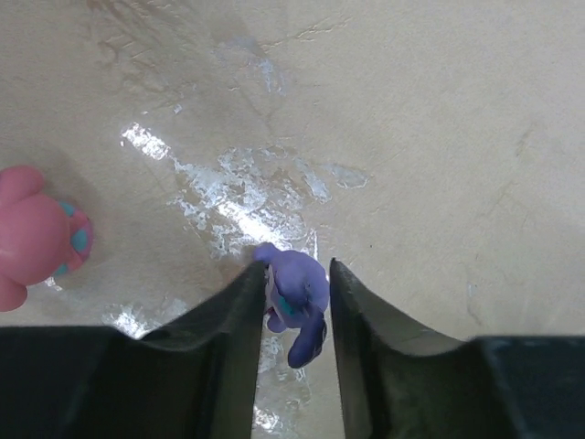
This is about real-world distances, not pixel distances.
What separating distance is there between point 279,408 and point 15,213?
166mm

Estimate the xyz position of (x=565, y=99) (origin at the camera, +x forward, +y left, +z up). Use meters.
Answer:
(0.276, -0.207, 0.098)

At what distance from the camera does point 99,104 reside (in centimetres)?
19.0

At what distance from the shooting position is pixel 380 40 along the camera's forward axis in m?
0.236

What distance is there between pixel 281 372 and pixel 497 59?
26.4 cm

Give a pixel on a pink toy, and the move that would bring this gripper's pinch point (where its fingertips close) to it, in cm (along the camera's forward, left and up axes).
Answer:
[37,240], offset (-0.9, 10.2, 1.2)

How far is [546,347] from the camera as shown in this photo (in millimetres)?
33

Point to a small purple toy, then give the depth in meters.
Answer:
(297,287), 0.152 meters

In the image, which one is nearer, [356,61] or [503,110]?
[356,61]

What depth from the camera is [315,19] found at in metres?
0.224

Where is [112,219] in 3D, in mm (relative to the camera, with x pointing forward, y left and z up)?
(190, 99, 3)

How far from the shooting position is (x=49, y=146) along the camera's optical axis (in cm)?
18.3

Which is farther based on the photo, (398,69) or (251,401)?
(398,69)

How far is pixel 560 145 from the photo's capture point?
273 millimetres

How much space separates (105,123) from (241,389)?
0.164 metres

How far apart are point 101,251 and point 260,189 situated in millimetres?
92

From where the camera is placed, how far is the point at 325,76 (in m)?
0.225

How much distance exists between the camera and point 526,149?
26.4 cm

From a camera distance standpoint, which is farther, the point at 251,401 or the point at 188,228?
the point at 188,228
